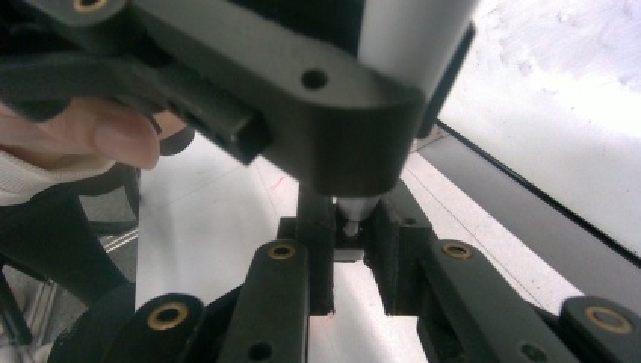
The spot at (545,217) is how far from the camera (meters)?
approximately 0.170 m
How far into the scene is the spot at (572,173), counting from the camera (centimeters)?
approximately 13.8 cm
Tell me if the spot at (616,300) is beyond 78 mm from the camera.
yes
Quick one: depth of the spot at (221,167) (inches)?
approximately 11.2 in
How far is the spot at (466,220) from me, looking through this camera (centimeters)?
approximately 18.3 cm
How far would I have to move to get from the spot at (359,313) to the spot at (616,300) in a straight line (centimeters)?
approximately 11.0 cm
